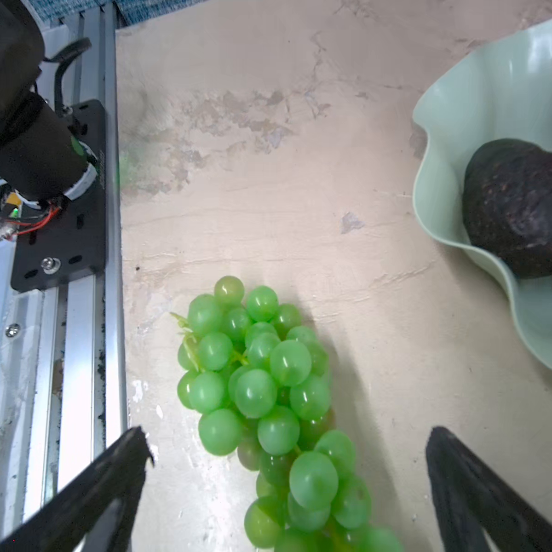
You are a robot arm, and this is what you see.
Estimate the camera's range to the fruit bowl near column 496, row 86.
Roughly 8.3 in.
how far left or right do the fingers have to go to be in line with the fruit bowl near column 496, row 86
Right by 5.7 in.
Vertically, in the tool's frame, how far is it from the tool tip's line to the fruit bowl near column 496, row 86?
Up by 3.9 in.
